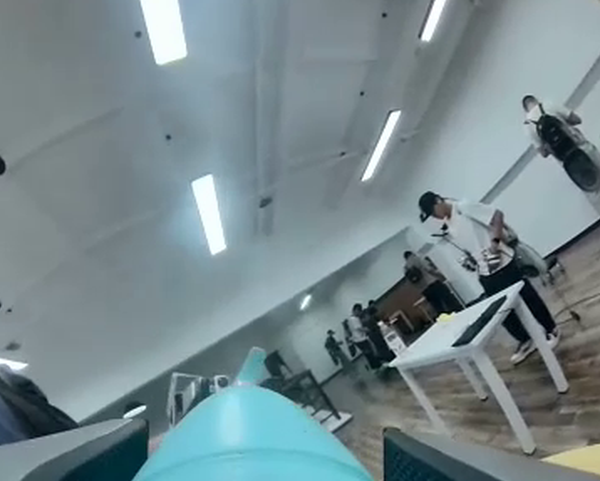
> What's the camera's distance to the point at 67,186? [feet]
That's 7.3ft.
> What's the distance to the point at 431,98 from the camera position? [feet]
14.1ft.
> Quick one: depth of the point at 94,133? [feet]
Roughly 6.9ft.
